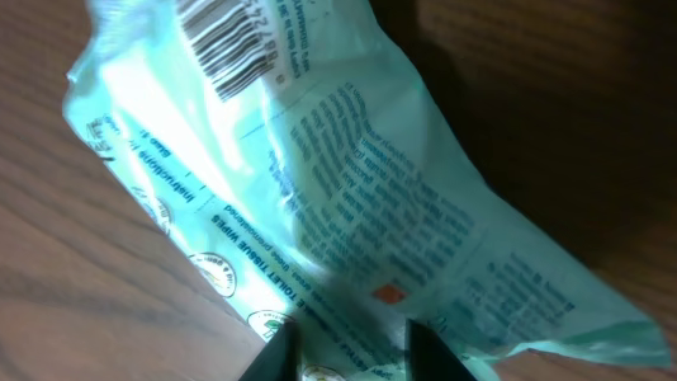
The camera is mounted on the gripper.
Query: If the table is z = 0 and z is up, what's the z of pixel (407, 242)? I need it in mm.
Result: 26
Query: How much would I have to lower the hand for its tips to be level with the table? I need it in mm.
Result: 26
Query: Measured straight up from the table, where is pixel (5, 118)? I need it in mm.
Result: 0
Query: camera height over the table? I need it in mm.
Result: 106
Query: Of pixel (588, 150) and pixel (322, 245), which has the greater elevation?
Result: pixel (322, 245)
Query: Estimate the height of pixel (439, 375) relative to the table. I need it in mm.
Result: 48
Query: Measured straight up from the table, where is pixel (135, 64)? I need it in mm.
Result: 30
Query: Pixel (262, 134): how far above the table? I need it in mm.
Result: 32
